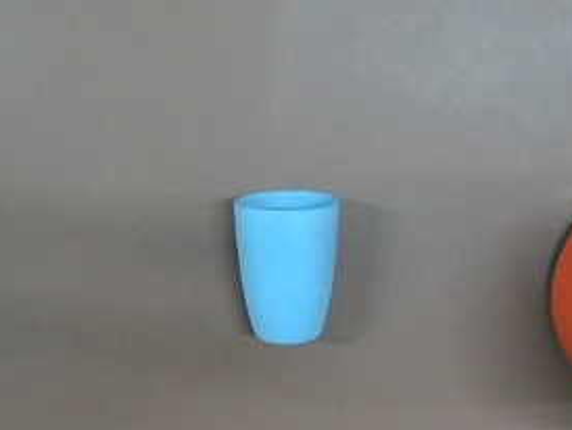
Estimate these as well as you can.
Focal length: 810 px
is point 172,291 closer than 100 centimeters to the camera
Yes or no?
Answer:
yes
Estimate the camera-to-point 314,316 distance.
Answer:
It's 60.3 centimeters away.
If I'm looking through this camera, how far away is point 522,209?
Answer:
Depth: 63.2 centimeters.
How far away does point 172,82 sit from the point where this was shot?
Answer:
I'd estimate 64.1 centimeters.
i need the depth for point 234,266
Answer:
Somewhere near 65.7 centimeters.
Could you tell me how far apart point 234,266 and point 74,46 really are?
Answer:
I'd say 21.0 centimeters.
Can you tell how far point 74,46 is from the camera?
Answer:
The camera is 64.4 centimeters from point 74,46.
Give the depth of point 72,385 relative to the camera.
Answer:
It's about 68.1 centimeters away.
